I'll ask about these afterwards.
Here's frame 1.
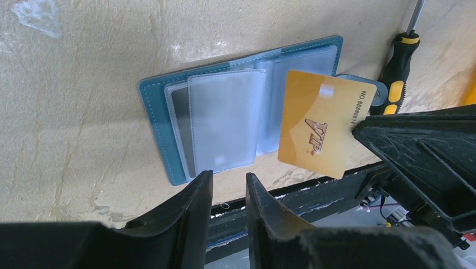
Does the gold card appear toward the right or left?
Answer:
Right.
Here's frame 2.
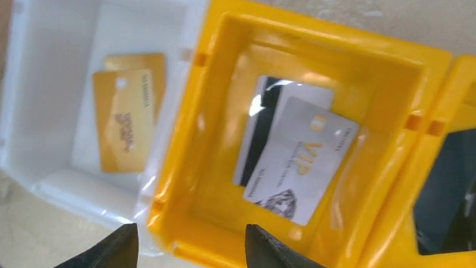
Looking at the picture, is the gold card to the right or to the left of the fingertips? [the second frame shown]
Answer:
Left.
